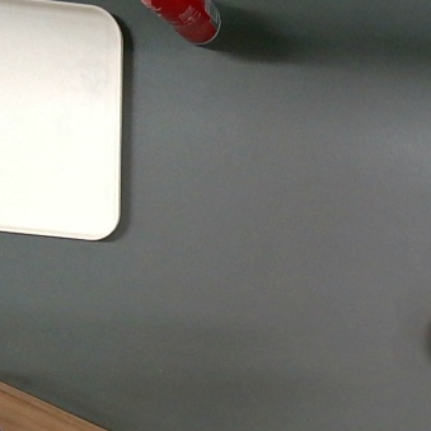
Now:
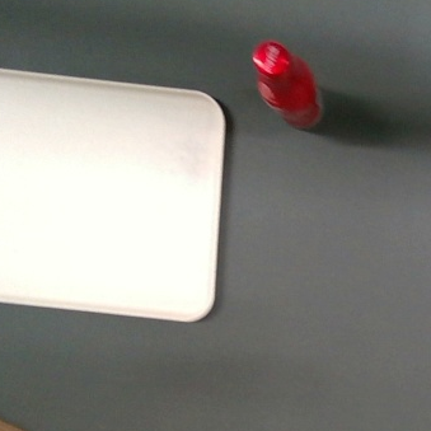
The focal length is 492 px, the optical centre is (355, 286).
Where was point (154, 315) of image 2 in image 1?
[62, 236]
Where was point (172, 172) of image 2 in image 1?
[73, 90]
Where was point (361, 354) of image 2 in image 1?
[268, 274]
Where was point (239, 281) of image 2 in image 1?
[144, 201]
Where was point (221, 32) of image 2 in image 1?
out of view
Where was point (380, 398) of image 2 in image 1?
[289, 319]
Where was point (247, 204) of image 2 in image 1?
[149, 122]
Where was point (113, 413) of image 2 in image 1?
[26, 336]
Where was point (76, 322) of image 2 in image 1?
out of view
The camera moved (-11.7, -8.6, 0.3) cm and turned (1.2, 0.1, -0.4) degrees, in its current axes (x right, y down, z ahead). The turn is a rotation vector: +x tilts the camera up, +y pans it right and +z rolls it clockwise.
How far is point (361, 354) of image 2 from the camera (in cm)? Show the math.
Same point in image 1: (268, 274)
Lens distortion: small
Corrected for the turn = (268, 274) rotated by (-1.2, -0.1, 0.4) degrees = (267, 284)
Disparity in x = 267 − 361 = -94 px
Pixels from centre = 267 − 355 = -88 px
Depth = (focal length × move right − pixels from centre × move ahead) ÷ disparity = (492 × (-11.7) − (-88) × 0.3) ÷ (-94) = (-5756.4 − (-26.4)) ÷ (-94) = -5730 ÷ (-94) = 61.0 cm
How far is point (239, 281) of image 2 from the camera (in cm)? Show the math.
Same point in image 1: (144, 201)
Lens distortion: small
Corrected for the turn = (144, 201) rotated by (-1.2, -0.1, 0.4) degrees = (144, 210)
Disparity in x = 144 − 239 = -95 px
Pixels from centre = 144 − 355 = -211 px
Depth = (focal length × move right − pixels from centre × move ahead) ÷ disparity = (492 × (-11.7) − (-211) × 0.3) ÷ (-95) = (-5756.4 − (-63.3)) ÷ (-95) = -5693.1 ÷ (-95) = 59.9 cm
